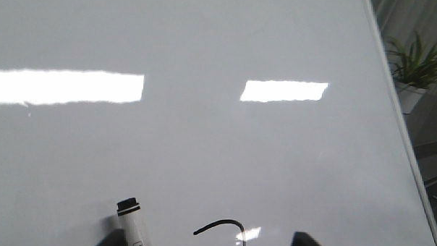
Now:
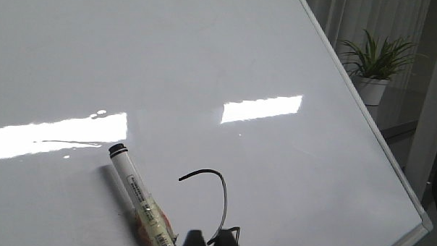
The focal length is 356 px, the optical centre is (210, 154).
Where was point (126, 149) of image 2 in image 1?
[138, 206]
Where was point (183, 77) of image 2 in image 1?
[218, 101]
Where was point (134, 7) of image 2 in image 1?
[176, 7]
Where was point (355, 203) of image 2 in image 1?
out of view
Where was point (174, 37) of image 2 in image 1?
[215, 49]
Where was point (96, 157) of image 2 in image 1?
[102, 205]
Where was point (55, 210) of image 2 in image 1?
out of view
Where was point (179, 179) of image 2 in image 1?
[195, 233]
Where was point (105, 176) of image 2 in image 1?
[109, 230]
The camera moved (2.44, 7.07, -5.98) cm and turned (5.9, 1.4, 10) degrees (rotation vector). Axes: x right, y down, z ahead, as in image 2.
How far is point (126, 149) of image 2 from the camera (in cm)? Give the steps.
Same point in image 1: (138, 206)
Lens distortion: small
Corrected for the turn = (138, 206) rotated by (-5.9, -1.4, -10) degrees = (141, 257)
Disparity in y = 257 - 149 = 108 px
Pixels from centre = 257 - 154 = 103 px
Depth = (focal length * move down - pixels from centre * move ahead) / disparity = (356 * 7.07 - 103 * (-5.98)) / 108 = (2516.92 - (-615.94)) / 108 = 3132.86 / 108 = 29.0 cm
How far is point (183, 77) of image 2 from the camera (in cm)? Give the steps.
Same point in image 1: (218, 101)
Lens distortion: small
Corrected for the turn = (218, 101) rotated by (-5.9, -1.4, -10) degrees = (203, 138)
Disparity in y = 138 - 77 = 61 px
Pixels from centre = 138 - 154 = -16 px
Depth = (focal length * move down - pixels from centre * move ahead) / disparity = (356 * 7.07 - (-16) * (-5.98)) / 61 = (2516.92 - 95.68) / 61 = 2421.24 / 61 = 39.7 cm
